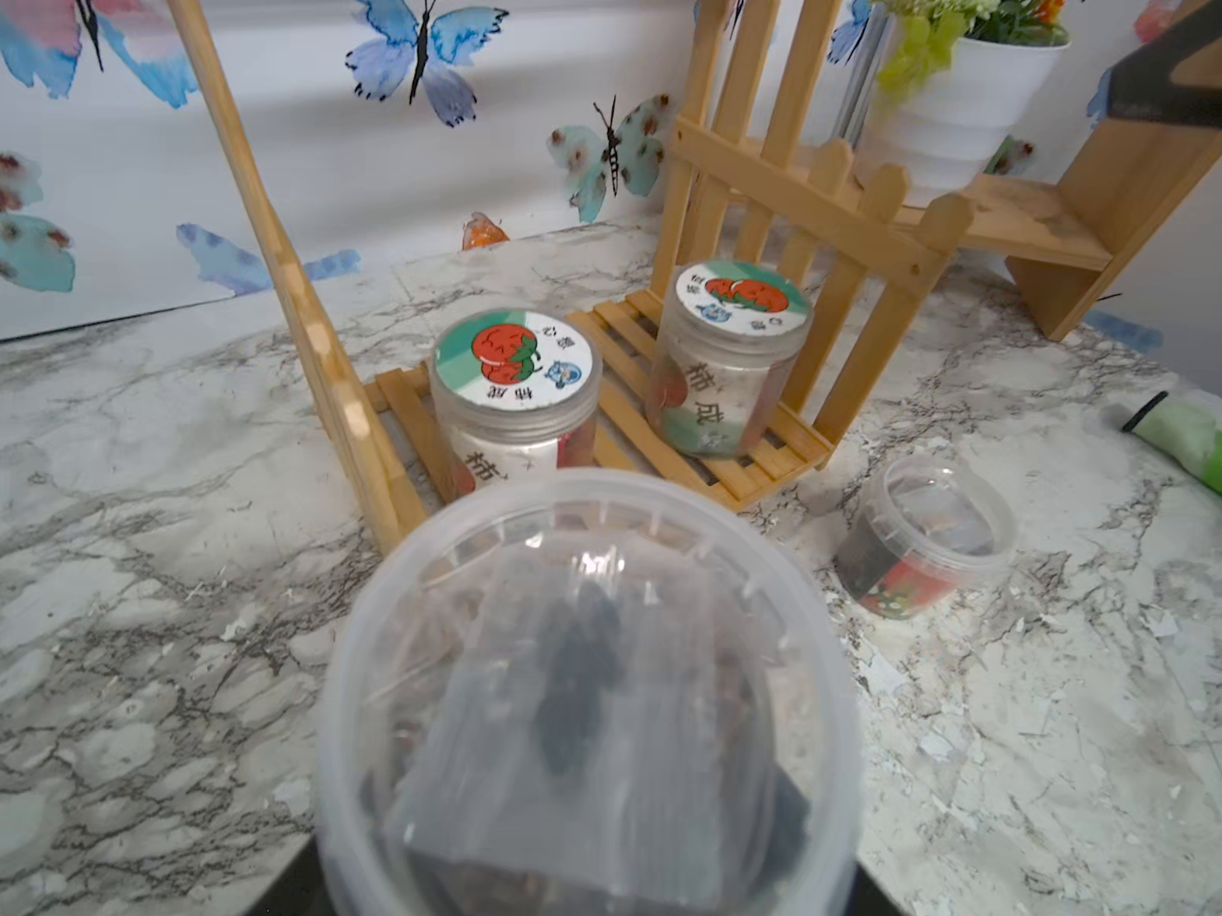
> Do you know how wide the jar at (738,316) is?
3.0 in, roughly.
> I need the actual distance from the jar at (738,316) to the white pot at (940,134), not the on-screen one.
Estimated: 11.9 in.
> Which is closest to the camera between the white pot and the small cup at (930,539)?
The small cup.
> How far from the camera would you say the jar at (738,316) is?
Estimated at 11.2 in.
